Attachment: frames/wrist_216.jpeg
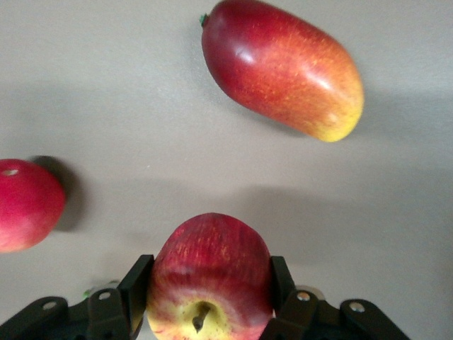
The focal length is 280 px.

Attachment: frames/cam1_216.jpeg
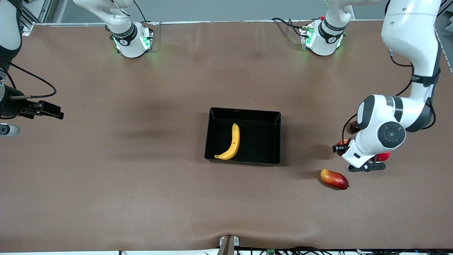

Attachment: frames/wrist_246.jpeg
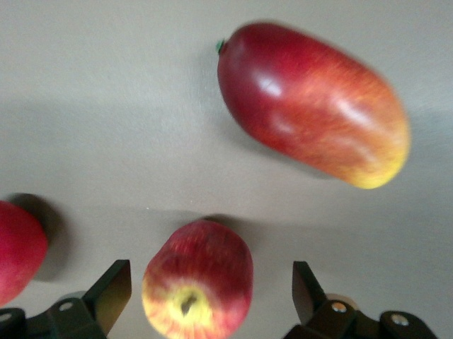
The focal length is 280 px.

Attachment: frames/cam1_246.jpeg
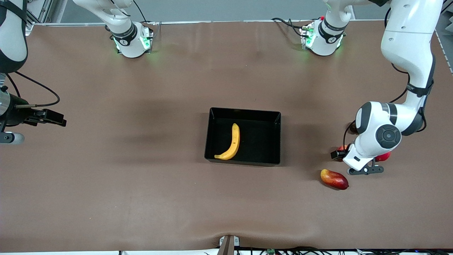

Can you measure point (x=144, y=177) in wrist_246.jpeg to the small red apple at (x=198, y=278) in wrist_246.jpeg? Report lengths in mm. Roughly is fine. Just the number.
96
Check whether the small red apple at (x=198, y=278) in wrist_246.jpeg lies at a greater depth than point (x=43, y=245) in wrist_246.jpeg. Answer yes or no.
No.
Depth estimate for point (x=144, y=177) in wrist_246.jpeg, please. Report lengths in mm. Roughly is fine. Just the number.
211
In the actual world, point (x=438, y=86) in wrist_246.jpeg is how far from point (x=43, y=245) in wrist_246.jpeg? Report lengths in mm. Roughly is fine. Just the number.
302
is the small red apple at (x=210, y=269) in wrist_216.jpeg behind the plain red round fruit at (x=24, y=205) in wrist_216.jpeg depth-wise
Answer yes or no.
No.
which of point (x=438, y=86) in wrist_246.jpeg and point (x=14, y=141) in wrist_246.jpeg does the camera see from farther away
point (x=14, y=141) in wrist_246.jpeg
